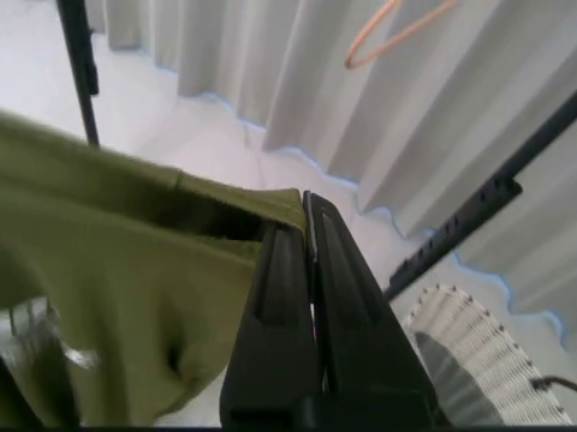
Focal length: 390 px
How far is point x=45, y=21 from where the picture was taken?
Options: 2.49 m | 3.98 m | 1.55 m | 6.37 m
1.55 m
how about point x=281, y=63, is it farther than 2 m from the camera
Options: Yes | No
No
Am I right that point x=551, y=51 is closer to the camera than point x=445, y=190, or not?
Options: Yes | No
Yes
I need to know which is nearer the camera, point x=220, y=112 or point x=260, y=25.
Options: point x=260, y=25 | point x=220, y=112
point x=260, y=25
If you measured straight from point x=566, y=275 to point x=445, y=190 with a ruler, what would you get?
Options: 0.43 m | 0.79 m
0.43 m
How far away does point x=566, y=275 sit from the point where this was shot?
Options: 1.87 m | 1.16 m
1.16 m
